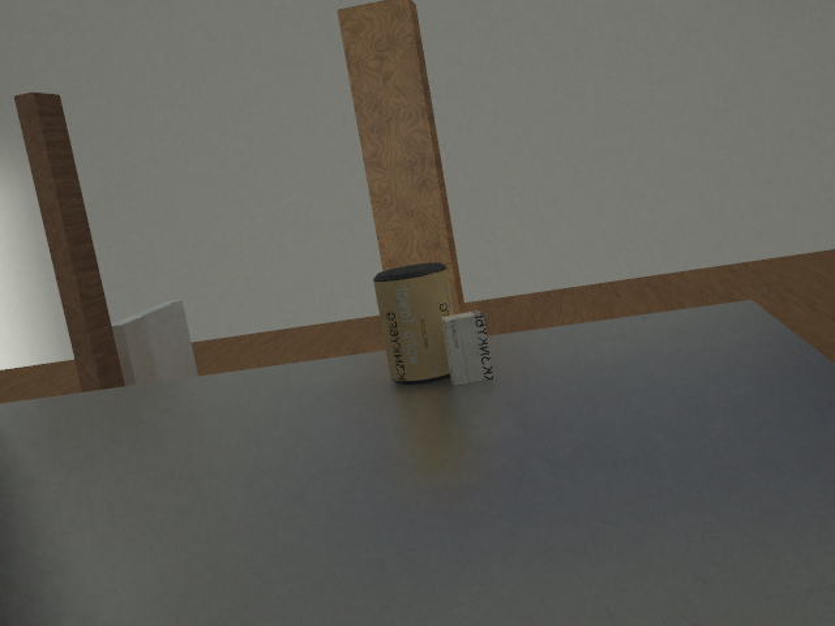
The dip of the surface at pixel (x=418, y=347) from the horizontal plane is 90 deg.
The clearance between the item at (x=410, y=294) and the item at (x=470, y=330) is 1 centimeter.
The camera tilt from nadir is 81 deg.
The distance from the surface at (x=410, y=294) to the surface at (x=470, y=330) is 7 centimeters.
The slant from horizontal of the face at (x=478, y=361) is 90 deg.
